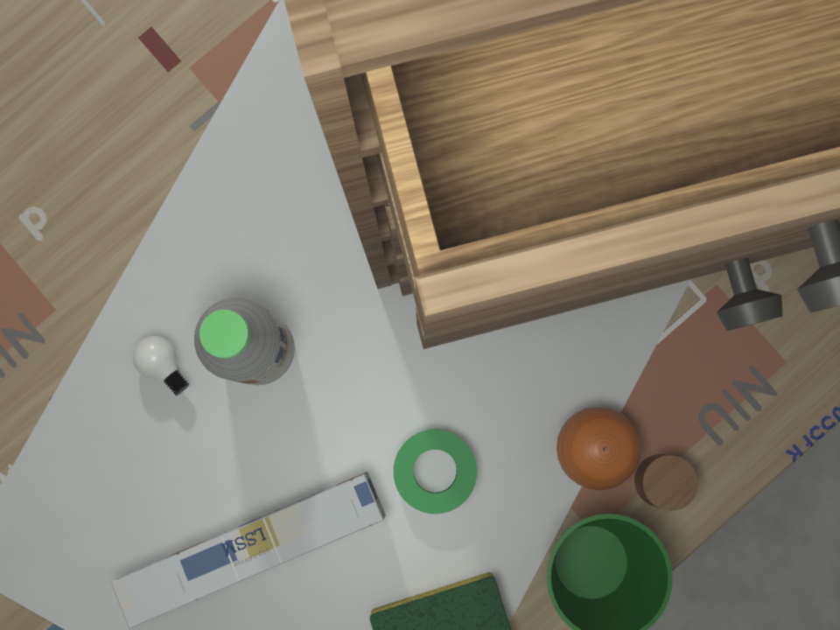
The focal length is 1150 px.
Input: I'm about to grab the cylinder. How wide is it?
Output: ~4.4 cm
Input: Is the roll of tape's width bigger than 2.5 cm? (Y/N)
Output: Y
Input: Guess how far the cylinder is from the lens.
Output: ~82.7 cm
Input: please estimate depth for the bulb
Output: ~84.0 cm
